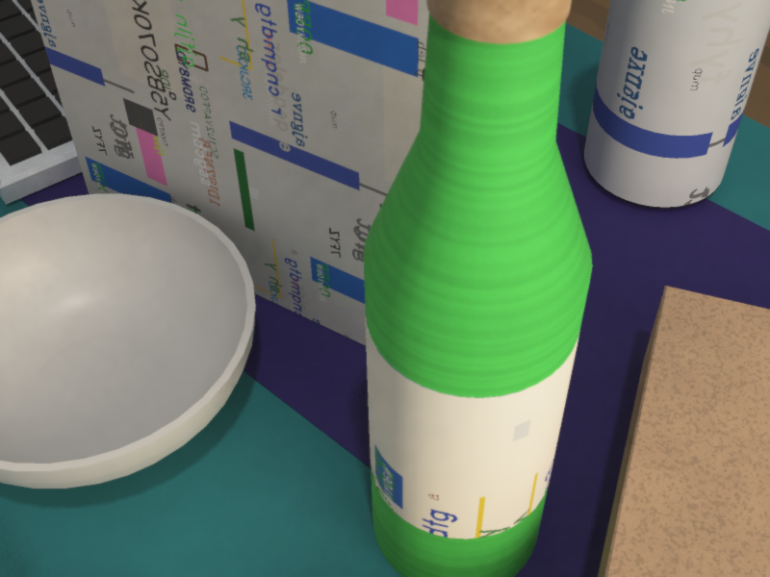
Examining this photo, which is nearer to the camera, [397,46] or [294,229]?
[397,46]

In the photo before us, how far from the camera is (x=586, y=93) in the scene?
54.3 centimetres

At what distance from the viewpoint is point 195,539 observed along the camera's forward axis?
14.65 inches

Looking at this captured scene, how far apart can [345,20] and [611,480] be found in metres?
0.194

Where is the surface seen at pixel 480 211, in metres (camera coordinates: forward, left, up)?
(0.237, -0.022, 0.018)

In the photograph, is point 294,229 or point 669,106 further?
point 669,106

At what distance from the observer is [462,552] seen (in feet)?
1.093

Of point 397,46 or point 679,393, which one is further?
point 679,393

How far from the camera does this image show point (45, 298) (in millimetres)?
432

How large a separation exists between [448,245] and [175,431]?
149mm

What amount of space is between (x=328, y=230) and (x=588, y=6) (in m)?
1.412

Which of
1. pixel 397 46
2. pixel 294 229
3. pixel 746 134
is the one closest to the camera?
pixel 397 46

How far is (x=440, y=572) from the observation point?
1.133 ft

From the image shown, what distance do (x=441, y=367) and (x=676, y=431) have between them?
118 millimetres

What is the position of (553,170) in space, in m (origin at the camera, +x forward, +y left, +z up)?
(0.242, -0.039, 0.027)

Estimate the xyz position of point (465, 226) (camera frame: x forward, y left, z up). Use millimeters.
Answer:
(240, -19, 14)

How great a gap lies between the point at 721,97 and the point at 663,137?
0.095ft

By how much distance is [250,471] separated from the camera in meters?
0.391

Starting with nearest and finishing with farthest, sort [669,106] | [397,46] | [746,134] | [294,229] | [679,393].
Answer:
[397,46] → [679,393] → [294,229] → [669,106] → [746,134]

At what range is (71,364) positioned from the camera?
42.0 cm

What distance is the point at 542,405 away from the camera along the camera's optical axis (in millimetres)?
284

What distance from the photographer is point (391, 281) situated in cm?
25.8

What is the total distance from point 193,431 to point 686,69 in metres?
0.241
